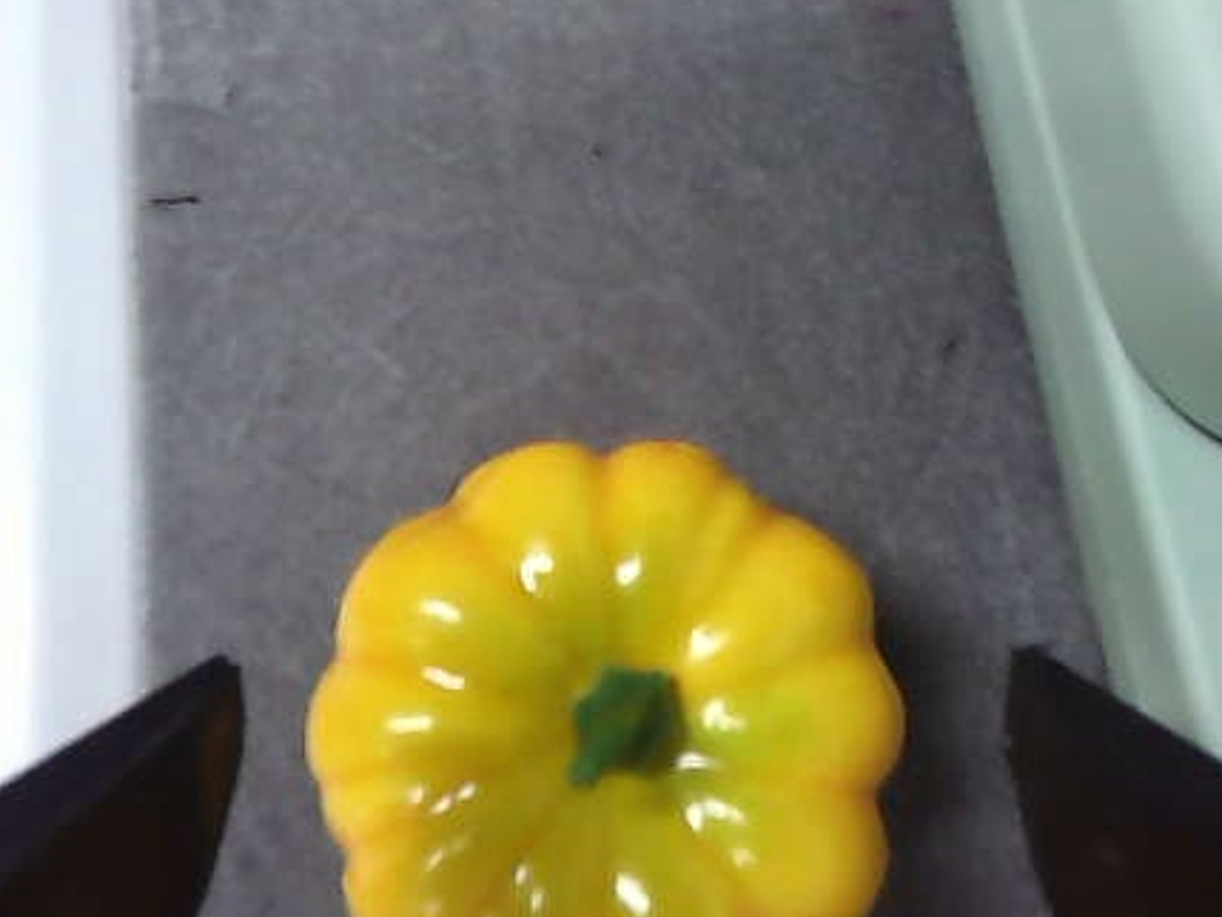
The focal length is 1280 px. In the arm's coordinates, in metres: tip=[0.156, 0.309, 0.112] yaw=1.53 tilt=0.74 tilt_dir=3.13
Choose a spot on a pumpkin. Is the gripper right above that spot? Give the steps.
Pumpkin: at (608, 744)
Where the gripper would land: (636, 733)
Error right in the image ≈ -0.004 m
Error up in the image ≈ -0.001 m
Image right, in the arm's axes = (cos(yaw), sin(yaw)) = (cos(1.53), sin(1.53)) = (0.041, 0.999)
Image up, in the arm's axes = (-sin(yaw), cos(yaw)) = (-0.999, 0.041)
Move = error right · image right + error up · image up = -0.004 · (0.041, 0.999) + (-0.001) · (-0.999, 0.041) = (0.001, -0.004) m
New position = tip + move = (0.156, 0.309) + (0.001, -0.004) = (0.157, 0.305) m
Distance to move = √(0.001² + (-0.004)²) = 0.004 m
Lined up (within 0.02 m)? 0.004 < 0.02, so yes
